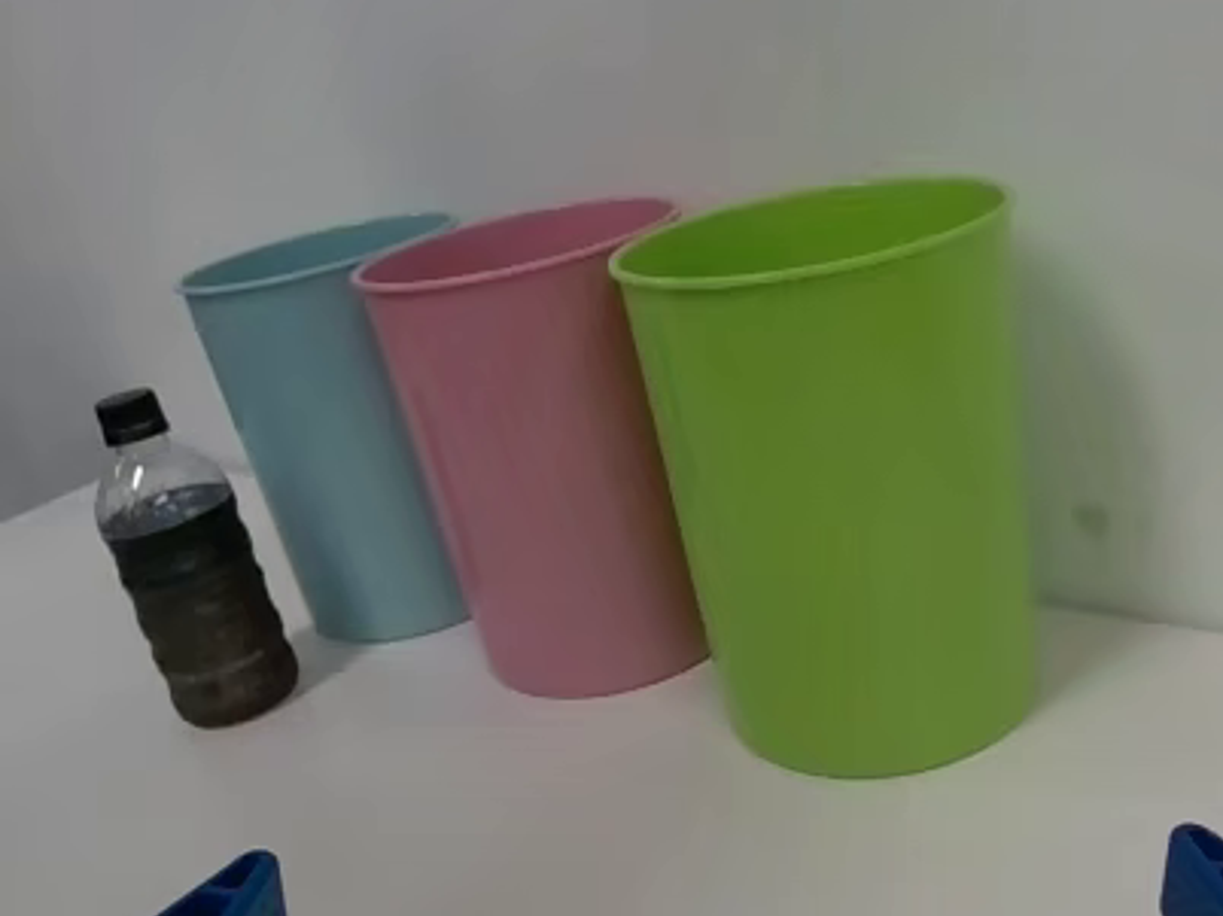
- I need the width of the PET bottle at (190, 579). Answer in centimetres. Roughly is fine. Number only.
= 7
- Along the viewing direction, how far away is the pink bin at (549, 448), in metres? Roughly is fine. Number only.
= 0.55
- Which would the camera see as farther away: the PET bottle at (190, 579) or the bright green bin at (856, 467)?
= PET bottle
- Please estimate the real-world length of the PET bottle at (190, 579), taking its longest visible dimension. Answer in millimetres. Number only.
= 189
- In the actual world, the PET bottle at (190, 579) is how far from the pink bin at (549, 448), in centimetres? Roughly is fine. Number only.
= 22
